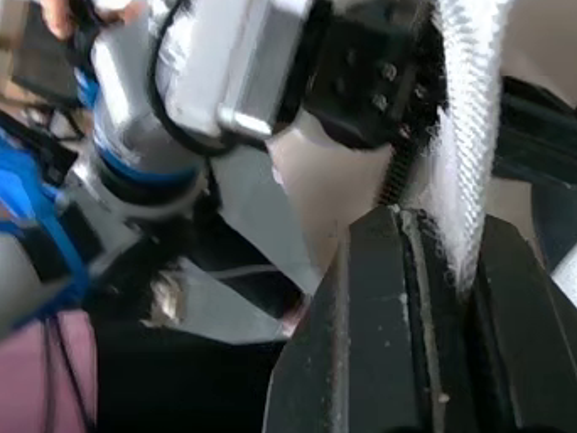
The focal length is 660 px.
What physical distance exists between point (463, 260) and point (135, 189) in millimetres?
293

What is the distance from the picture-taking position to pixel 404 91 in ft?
0.625

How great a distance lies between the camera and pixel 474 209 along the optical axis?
0.225 feet

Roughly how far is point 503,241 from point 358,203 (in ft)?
0.909

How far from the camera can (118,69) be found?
296mm

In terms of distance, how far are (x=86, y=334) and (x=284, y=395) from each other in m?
0.720

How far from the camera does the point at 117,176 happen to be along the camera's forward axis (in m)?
0.339

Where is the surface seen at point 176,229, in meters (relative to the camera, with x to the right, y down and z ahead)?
(-0.062, 0.007, 0.385)

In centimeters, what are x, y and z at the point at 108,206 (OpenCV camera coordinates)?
(-9.3, -0.6, 36.1)

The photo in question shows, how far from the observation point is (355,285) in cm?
6.7

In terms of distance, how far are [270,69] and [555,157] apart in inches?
3.27

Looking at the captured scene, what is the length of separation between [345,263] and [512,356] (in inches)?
0.77

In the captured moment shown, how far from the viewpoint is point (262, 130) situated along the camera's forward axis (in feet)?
0.572

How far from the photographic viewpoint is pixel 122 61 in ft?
0.967

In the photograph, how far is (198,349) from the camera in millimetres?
905

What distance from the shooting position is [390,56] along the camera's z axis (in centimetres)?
18.9

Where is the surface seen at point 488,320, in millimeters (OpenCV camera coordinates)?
(19, 10, 63)
